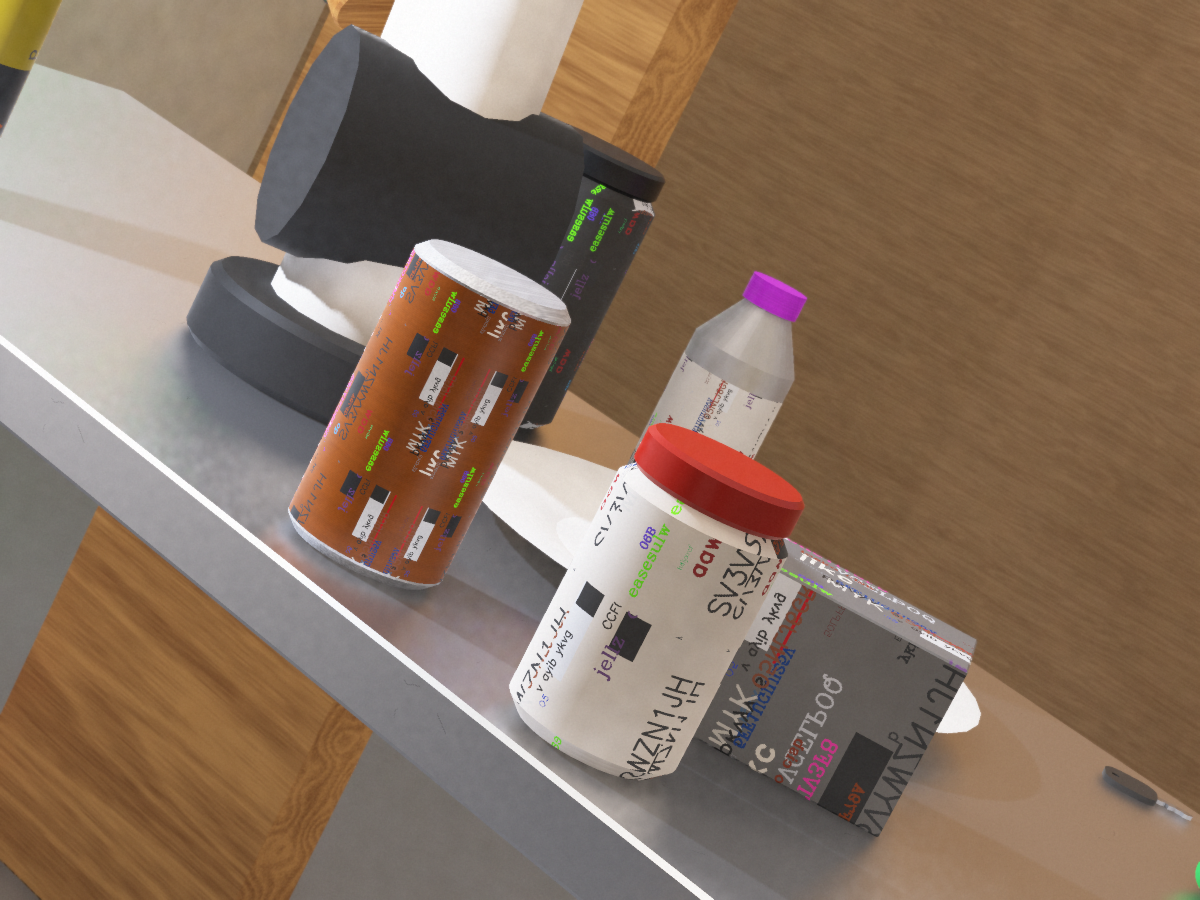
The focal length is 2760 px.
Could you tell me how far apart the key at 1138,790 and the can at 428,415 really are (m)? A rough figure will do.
0.5 metres
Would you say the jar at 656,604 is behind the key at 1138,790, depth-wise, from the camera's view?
no
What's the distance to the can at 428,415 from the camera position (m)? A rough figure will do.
1.0 metres
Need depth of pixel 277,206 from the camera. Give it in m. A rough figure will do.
1.3 metres
